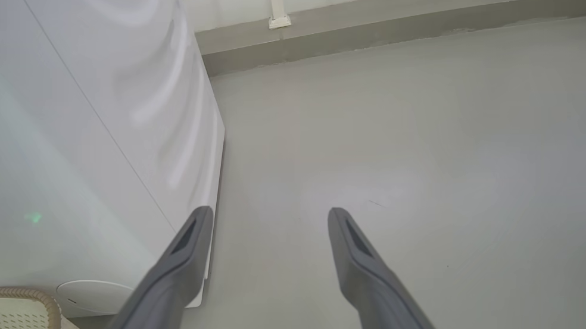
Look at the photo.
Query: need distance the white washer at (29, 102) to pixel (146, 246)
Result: Somewhere around 17.0 cm.
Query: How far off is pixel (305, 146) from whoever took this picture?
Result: The camera is 68.2 cm from pixel (305, 146).
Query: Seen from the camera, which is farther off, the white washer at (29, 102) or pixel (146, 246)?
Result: Pixel (146, 246) is further.
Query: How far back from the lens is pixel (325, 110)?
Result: 78.3 cm or so.
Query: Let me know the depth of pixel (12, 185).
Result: Roughly 20.6 cm.
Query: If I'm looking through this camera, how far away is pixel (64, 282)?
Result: Around 31.6 cm.
